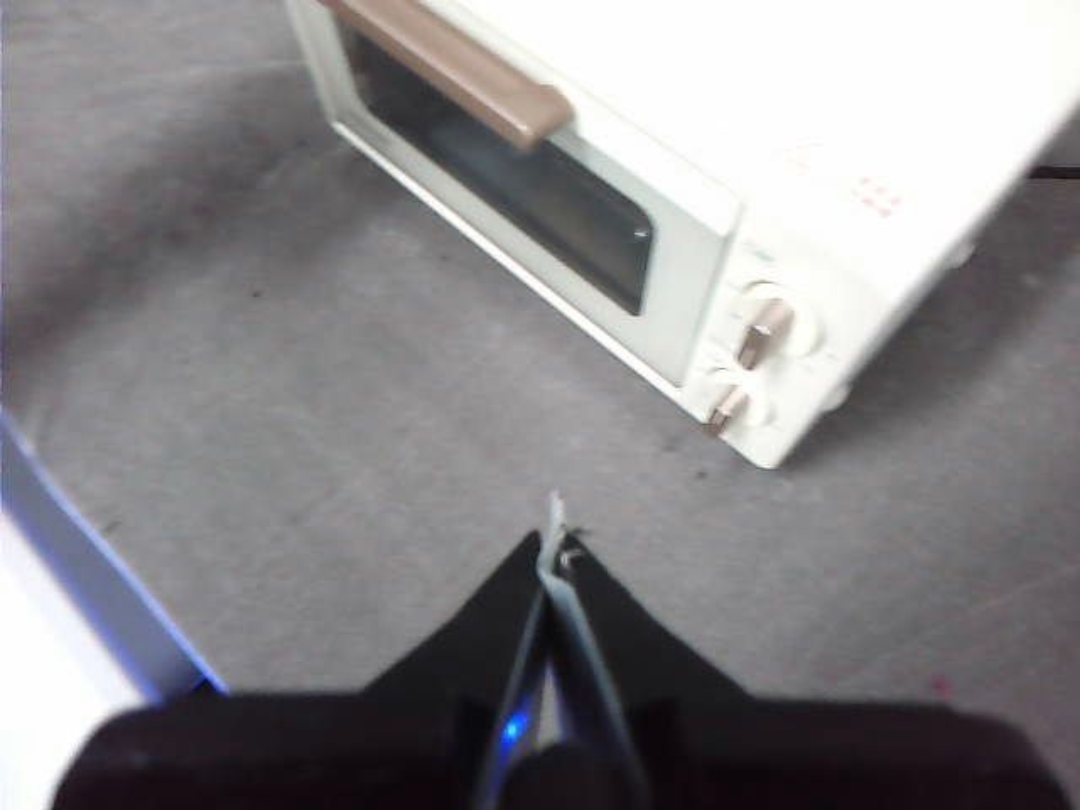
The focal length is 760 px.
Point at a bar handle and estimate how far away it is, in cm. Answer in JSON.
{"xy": [500, 97], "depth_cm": 29.7}
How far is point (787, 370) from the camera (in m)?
0.322
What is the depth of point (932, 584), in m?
0.408
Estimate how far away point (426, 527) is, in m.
0.422
